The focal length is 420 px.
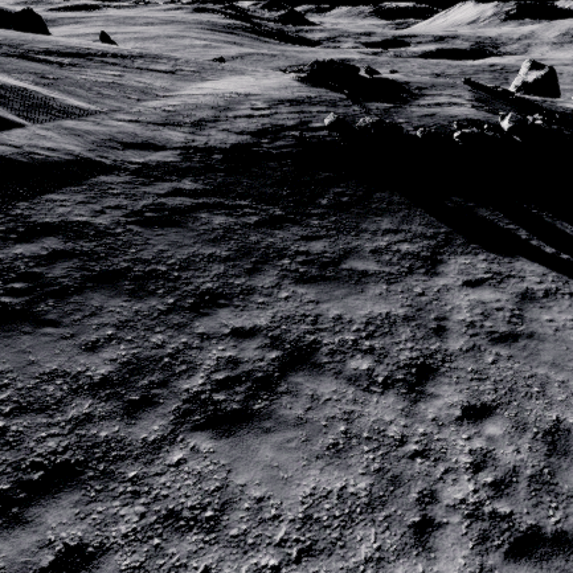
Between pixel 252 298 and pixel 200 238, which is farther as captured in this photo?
pixel 200 238

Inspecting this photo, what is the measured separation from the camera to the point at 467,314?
9.20m

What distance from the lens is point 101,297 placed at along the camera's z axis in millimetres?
7879

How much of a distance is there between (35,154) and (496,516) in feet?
44.1

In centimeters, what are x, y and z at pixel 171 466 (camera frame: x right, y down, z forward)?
(-149, 230, 559)

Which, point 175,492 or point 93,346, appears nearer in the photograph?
point 175,492

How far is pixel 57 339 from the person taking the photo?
6866mm

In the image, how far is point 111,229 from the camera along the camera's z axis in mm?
9664

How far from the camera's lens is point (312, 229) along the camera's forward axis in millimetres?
11577

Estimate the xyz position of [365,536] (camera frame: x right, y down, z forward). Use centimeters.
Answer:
(94, 295, 524)

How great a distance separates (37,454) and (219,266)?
501 centimetres

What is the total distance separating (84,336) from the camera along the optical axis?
7035 mm

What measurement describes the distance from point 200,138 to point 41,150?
5686mm

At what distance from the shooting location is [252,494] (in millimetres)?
5446

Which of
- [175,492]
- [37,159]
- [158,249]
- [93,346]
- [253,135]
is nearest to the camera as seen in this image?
[175,492]

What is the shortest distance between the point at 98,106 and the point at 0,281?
12437 mm

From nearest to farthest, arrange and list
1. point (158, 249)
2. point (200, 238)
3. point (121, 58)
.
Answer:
point (158, 249) → point (200, 238) → point (121, 58)

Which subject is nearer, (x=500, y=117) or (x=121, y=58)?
(x=500, y=117)

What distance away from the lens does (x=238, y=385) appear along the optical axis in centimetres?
685

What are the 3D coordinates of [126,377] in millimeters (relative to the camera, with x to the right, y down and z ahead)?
(-2475, 1384, 6578)

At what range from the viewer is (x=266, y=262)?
9890 millimetres

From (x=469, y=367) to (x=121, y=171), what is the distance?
35.5 ft

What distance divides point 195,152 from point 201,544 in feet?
41.0
